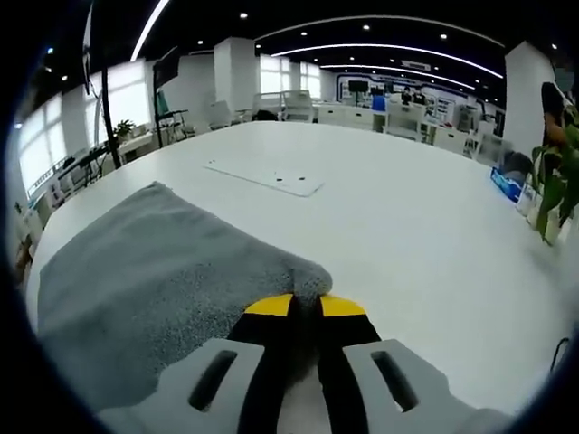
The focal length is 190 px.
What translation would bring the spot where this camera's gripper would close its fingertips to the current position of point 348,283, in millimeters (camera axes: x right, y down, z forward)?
(26, -1, 6)

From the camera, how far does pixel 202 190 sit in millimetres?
265

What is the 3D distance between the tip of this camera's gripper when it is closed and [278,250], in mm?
41

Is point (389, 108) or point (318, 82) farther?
point (318, 82)

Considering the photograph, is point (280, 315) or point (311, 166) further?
point (311, 166)

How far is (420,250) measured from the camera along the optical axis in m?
0.157

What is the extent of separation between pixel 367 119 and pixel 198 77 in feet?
14.094

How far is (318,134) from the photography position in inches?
23.09

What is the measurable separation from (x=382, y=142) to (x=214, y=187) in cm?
49.4

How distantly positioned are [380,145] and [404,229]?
387 mm

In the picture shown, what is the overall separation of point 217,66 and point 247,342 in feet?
16.839

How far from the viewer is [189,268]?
0.131 m

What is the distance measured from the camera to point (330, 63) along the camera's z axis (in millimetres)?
5279

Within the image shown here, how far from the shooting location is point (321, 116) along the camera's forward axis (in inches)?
96.80

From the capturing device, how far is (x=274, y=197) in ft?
0.794

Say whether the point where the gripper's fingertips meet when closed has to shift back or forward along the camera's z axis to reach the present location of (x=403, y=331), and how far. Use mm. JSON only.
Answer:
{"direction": "back", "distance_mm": 32}

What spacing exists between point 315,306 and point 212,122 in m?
3.766

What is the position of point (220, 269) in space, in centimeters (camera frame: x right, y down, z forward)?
(-6.0, 4.5, 13.2)

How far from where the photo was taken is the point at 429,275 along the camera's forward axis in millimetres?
131

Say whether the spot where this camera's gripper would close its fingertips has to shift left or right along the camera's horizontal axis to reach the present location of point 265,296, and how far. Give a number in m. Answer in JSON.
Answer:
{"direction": "left", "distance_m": 0.033}

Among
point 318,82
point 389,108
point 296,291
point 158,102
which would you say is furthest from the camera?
point 318,82

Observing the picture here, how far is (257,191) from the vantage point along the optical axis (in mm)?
257

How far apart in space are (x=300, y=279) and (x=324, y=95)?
6.964m

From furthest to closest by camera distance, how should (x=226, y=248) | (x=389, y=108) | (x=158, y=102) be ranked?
(x=389, y=108)
(x=158, y=102)
(x=226, y=248)

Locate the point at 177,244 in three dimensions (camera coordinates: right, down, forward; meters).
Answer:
(-0.115, 0.032, 0.153)

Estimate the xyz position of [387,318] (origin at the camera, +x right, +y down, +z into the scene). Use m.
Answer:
(0.060, 0.073, 0.106)

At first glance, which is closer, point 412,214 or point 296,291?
point 296,291
